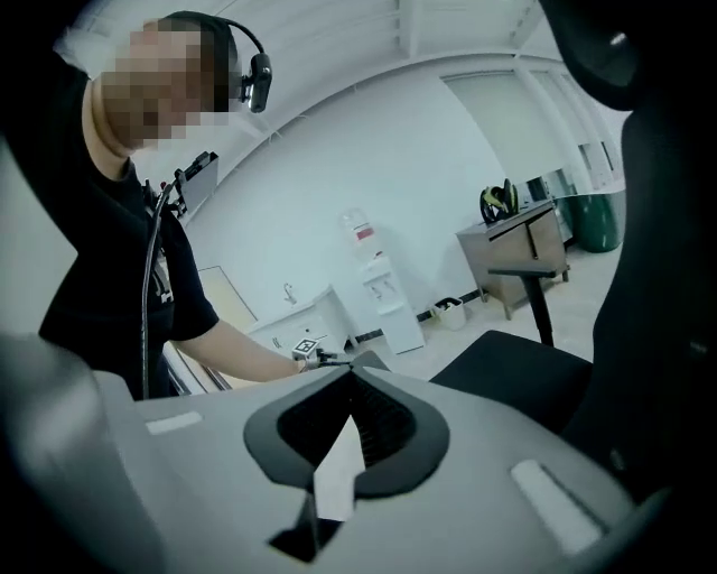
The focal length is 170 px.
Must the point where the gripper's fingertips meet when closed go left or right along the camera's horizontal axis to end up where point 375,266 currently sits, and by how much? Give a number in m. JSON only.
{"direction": "right", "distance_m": 0.173}

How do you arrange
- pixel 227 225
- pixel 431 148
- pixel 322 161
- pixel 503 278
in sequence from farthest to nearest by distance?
pixel 227 225
pixel 322 161
pixel 431 148
pixel 503 278

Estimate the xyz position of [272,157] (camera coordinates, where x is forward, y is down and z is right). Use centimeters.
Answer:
(167.0, -151.7, -99.9)

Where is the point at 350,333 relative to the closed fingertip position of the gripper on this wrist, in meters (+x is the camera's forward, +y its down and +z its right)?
(1.894, 0.572, -0.052)

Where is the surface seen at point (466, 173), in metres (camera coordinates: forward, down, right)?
(1.361, -1.105, 1.134)

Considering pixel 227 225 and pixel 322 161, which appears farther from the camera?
pixel 227 225

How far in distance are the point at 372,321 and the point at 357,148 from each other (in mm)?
1906

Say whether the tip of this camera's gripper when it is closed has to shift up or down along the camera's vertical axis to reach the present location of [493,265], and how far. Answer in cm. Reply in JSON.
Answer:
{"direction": "up", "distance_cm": 17.7}

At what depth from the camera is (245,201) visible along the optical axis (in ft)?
6.12

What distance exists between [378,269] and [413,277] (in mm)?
589

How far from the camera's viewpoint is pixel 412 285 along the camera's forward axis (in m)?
1.74

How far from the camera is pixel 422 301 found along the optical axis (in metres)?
1.76

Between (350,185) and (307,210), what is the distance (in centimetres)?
53.5

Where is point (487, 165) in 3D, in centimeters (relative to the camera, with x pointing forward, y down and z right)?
(128.5, -121.9, 138.9)

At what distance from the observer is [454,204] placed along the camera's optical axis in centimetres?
146.6

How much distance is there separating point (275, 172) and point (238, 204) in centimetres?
69.9

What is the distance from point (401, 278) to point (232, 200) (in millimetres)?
2438

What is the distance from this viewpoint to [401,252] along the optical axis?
1.68m

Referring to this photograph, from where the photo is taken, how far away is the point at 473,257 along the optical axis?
4.326 ft

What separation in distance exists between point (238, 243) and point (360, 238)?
179.7 cm

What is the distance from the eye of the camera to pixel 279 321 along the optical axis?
5.264 feet

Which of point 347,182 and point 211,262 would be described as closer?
point 347,182

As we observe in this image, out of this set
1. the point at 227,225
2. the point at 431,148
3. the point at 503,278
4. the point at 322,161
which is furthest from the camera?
the point at 227,225

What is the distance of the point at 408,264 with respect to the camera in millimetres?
1696

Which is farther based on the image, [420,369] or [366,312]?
[366,312]

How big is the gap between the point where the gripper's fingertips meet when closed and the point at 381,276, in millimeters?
1248

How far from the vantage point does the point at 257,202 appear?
1841 millimetres
